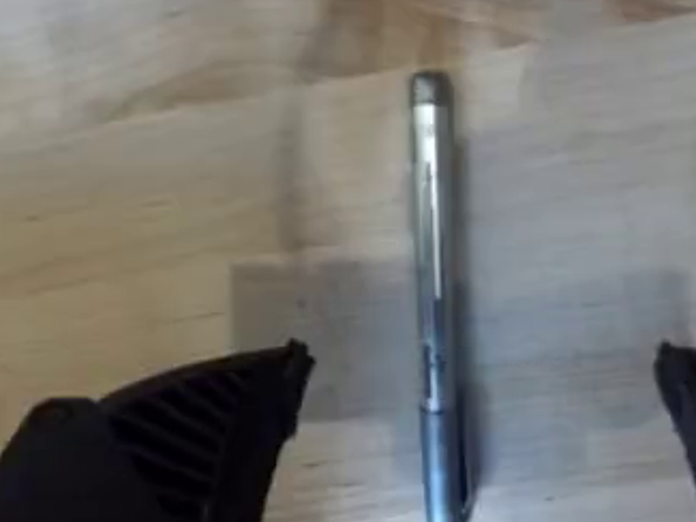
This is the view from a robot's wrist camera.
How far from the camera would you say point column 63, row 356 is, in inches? ~10.2 in
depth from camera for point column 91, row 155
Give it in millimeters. ~245 mm
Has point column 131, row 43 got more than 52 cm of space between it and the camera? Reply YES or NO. NO
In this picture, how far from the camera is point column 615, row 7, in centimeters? ~20.7 cm
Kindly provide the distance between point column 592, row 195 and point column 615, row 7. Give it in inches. ~2.0 in
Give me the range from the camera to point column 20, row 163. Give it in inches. ~9.8 in
